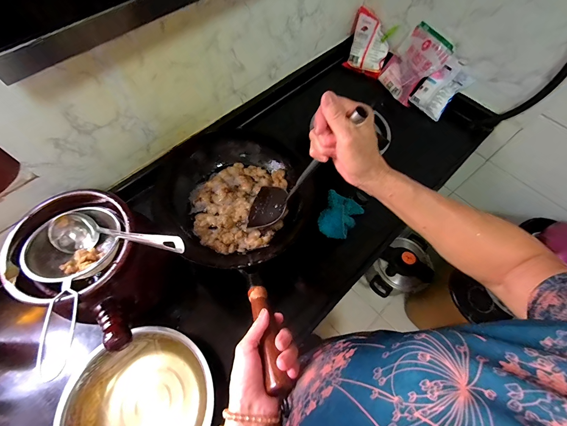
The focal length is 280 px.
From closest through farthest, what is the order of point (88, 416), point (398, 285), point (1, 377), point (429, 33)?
point (88, 416) → point (1, 377) → point (429, 33) → point (398, 285)

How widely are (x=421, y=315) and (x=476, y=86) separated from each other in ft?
3.430

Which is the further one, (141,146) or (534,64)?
(534,64)

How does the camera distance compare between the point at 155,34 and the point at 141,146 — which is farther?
the point at 141,146

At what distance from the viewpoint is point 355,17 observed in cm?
99.8

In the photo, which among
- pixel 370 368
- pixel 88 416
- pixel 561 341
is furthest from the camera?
pixel 88 416

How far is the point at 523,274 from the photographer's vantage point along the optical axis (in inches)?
12.91

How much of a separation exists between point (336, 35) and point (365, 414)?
1104 millimetres

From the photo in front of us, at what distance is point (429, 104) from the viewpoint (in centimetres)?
93.1

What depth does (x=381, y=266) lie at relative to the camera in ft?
4.342

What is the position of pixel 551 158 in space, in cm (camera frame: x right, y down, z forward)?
(81.2, -16.4, 84.7)

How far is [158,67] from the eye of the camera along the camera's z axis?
1.860 feet

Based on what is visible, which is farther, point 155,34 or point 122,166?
point 122,166

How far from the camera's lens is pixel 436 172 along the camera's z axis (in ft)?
3.674

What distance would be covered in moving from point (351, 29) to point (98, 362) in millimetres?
1215

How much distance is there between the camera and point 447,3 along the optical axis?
813 millimetres

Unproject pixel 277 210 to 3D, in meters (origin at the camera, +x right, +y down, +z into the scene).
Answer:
(-0.013, -0.006, 0.570)

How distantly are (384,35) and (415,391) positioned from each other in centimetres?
112.1

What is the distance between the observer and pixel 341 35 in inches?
39.84

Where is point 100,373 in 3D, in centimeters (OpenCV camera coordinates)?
(-33.1, 29.0, 50.6)

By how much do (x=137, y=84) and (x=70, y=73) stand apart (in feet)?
0.378

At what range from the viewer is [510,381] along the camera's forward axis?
0.589ft

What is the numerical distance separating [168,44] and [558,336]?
2.279ft
